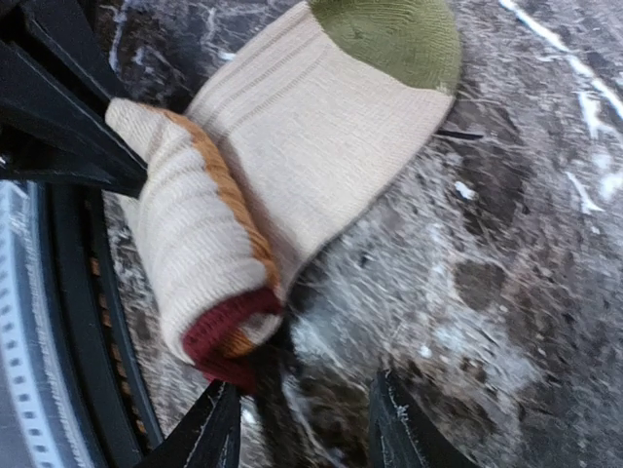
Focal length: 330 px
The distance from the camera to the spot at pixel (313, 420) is 98 millimetres.
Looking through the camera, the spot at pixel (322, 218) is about 105 millimetres away.
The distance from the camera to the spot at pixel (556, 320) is 83 millimetres.
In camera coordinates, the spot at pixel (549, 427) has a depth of 76 millimetres.
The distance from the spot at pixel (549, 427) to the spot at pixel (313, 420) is 81 millimetres.
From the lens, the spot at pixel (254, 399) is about 104 millimetres away.
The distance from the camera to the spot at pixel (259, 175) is 110 millimetres.
